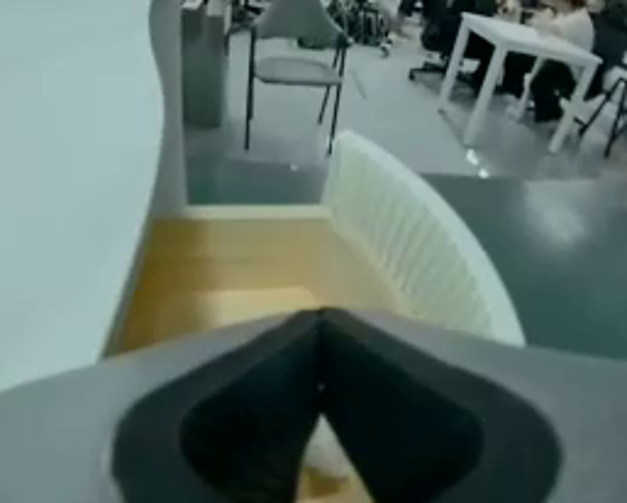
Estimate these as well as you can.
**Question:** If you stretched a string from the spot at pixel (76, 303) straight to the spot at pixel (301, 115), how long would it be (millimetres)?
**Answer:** They're about 2139 millimetres apart.

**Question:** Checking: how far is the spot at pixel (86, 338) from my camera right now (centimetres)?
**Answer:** I'd say 8.2 centimetres.

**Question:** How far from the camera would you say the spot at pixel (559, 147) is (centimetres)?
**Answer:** It's roughly 226.7 centimetres from the lens.

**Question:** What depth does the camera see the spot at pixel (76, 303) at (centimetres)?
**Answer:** Approximately 8.6 centimetres.

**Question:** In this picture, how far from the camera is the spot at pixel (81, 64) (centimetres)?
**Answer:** Roughly 16.3 centimetres.

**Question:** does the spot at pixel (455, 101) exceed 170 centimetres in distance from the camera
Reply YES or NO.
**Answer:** YES.

